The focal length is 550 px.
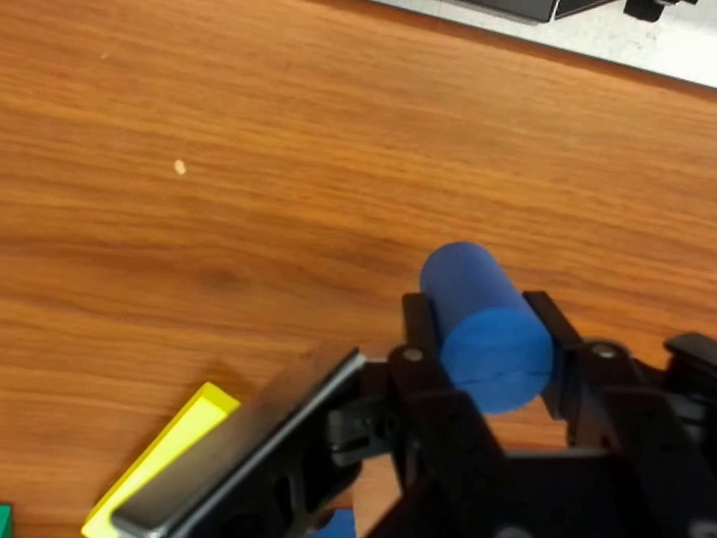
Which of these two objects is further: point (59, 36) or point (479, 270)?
point (59, 36)

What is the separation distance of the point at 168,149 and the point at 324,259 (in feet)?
0.259

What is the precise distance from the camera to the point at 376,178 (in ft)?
0.778

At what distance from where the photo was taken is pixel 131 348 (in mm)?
255

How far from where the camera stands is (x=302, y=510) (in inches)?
3.85

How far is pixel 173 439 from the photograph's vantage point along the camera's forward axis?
0.256 m

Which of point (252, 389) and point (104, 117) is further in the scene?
point (252, 389)

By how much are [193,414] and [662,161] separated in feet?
0.793

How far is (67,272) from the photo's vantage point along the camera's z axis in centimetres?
24.2

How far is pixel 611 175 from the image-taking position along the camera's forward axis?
0.796 feet

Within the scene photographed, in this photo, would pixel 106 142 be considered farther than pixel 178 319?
No

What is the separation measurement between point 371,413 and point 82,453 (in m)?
0.213

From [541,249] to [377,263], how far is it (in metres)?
0.077

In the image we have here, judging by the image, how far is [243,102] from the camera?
0.736 feet

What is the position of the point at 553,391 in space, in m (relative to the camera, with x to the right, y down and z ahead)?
(0.047, 0.030, 0.130)

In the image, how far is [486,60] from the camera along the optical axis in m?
0.225

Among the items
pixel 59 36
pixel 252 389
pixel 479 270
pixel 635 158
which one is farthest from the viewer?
pixel 252 389

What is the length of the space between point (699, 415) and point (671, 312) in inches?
7.16

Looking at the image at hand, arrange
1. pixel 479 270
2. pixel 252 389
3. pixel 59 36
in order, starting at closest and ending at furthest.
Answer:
pixel 479 270, pixel 59 36, pixel 252 389

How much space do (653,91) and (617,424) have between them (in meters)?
0.194

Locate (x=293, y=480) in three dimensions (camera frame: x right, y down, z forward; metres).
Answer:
(-0.011, 0.036, 0.095)

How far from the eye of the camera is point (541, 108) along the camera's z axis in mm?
232

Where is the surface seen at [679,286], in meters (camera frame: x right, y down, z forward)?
(0.159, 0.009, 0.262)
